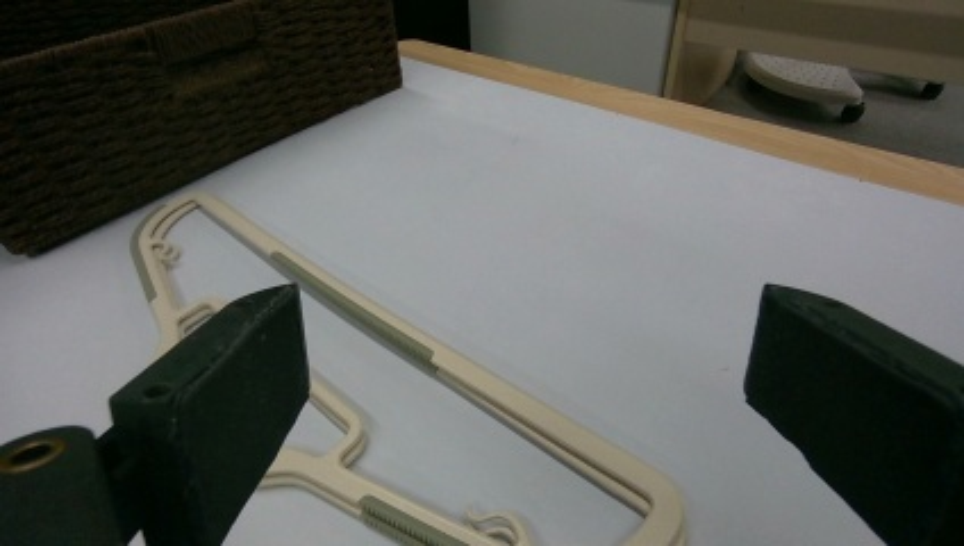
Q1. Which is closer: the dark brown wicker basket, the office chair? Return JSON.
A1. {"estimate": "dark brown wicker basket"}

